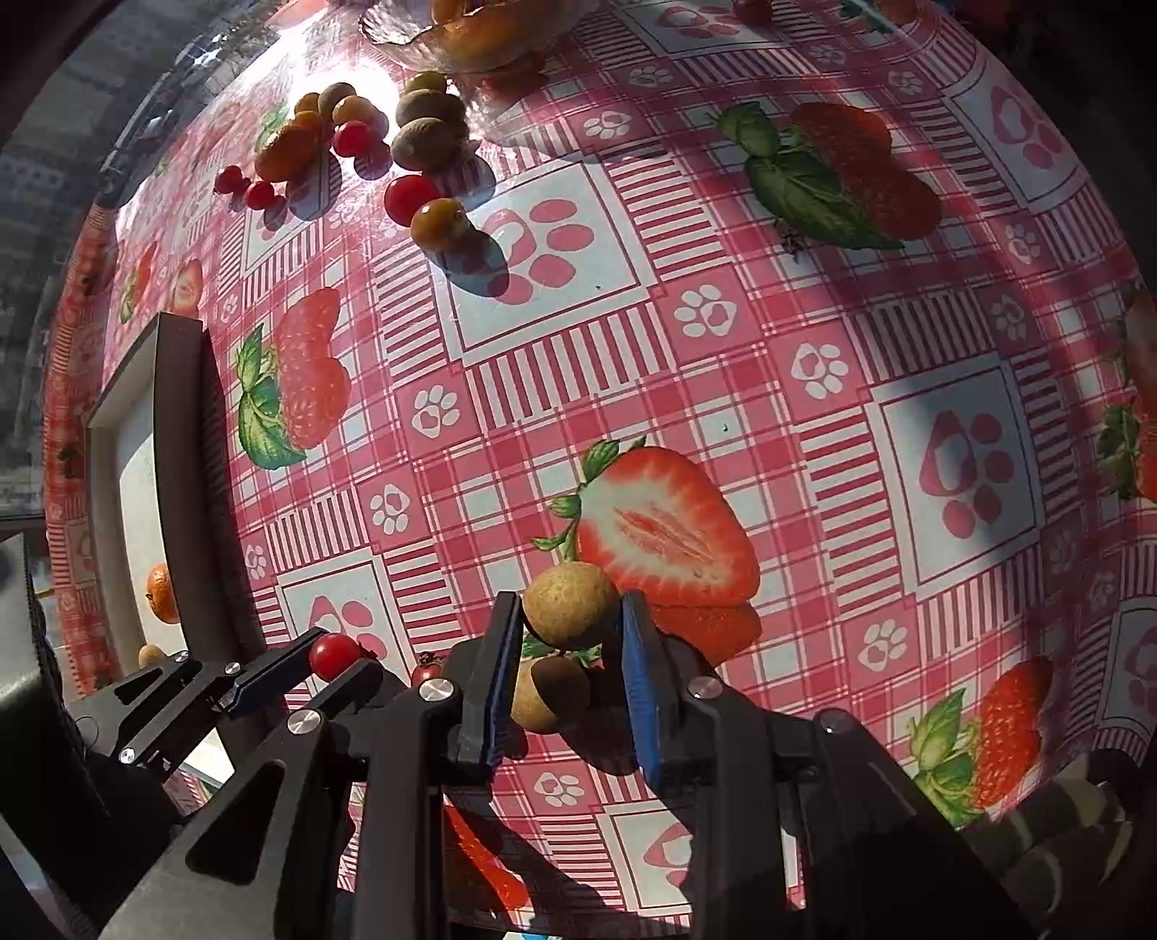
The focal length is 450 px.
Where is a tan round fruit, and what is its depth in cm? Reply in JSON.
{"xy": [568, 605], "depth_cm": 10.8}
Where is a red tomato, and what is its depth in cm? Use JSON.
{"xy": [411, 191], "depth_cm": 13.2}
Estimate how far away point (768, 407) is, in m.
0.124
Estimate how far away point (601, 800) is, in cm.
13.9
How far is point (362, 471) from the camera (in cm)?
15.9
